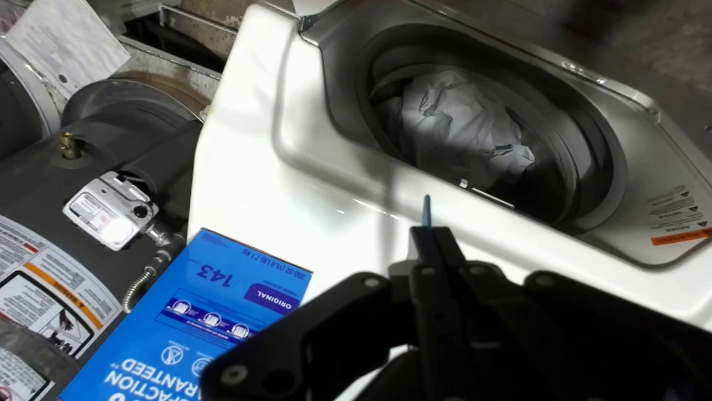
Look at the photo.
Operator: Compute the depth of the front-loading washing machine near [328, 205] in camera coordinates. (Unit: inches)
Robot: 18.2
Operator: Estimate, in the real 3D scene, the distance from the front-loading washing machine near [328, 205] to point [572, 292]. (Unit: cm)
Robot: 36.0
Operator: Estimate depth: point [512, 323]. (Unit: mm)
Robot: 95
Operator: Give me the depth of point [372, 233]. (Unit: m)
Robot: 0.466
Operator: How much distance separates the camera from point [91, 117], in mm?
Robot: 969
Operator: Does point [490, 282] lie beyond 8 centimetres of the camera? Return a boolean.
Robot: true
